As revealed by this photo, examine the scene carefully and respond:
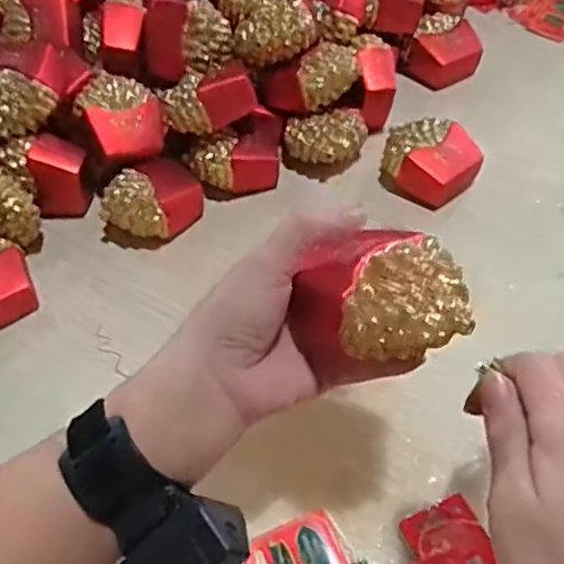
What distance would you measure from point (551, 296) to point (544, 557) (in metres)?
0.314

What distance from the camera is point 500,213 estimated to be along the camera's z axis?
56.9cm

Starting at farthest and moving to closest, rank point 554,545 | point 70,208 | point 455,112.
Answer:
1. point 455,112
2. point 70,208
3. point 554,545

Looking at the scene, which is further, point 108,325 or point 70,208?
point 70,208

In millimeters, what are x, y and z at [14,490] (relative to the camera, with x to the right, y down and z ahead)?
(-125, 98, 282)

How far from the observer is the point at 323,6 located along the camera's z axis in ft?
2.018

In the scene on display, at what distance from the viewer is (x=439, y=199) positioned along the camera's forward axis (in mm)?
565

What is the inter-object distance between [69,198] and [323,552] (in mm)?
385

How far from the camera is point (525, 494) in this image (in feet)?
0.796

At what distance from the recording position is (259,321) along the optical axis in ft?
0.968

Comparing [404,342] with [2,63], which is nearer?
[404,342]

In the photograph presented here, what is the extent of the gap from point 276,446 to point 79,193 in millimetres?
318

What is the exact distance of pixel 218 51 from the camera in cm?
61.2

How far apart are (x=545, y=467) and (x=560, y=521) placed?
0.070ft

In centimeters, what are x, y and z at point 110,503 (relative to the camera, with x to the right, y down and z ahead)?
(-7.9, 10.3, 27.9)

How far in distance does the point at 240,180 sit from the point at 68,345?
0.691 ft

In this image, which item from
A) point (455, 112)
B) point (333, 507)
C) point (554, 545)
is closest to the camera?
point (554, 545)

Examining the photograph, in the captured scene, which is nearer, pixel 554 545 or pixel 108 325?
pixel 554 545

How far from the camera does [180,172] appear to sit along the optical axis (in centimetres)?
63.3

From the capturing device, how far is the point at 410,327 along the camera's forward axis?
0.276m

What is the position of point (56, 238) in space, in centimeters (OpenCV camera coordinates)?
(-21.0, -3.8, 58.9)

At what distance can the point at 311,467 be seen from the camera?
39.9cm

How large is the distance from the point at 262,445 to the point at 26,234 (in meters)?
0.304
